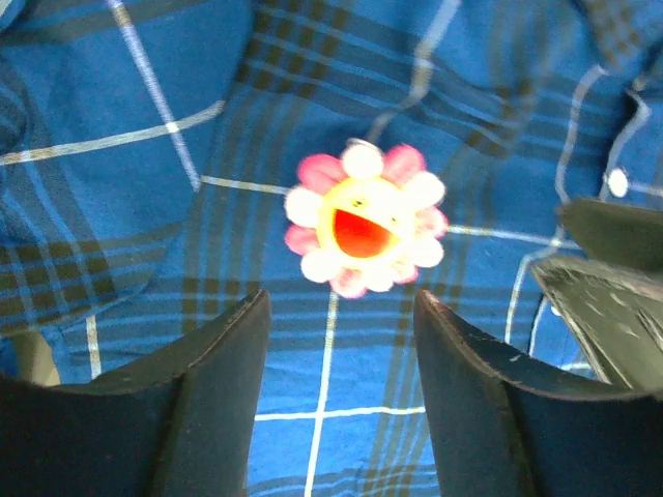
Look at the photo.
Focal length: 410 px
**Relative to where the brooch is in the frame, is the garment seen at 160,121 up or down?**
up

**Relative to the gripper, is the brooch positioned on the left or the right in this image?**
right

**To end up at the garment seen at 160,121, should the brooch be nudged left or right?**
left

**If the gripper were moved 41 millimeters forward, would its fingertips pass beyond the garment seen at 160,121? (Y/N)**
N

